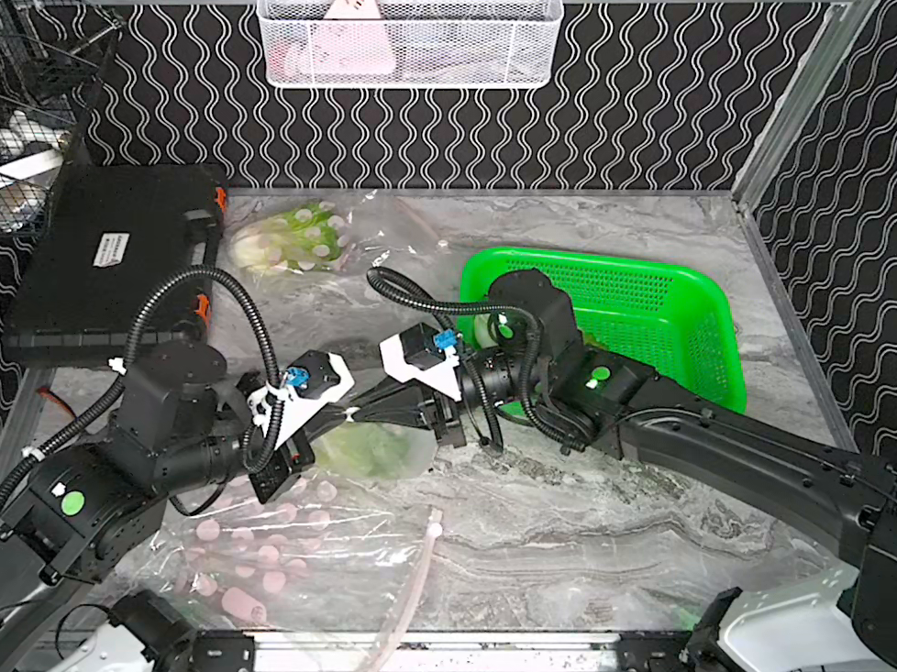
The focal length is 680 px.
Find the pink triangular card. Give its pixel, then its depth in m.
(353, 38), 0.882 m
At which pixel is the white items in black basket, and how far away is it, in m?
(24, 157), 0.767 m
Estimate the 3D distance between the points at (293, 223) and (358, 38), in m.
0.316
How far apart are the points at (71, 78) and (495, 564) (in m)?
0.847
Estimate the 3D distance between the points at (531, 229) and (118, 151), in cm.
73.8
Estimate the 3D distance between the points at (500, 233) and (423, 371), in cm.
63.3
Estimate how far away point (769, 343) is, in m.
1.039
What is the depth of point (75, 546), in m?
0.447
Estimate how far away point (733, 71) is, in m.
1.078
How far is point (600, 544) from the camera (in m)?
0.850
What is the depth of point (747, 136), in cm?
118.0
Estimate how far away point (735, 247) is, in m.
1.156
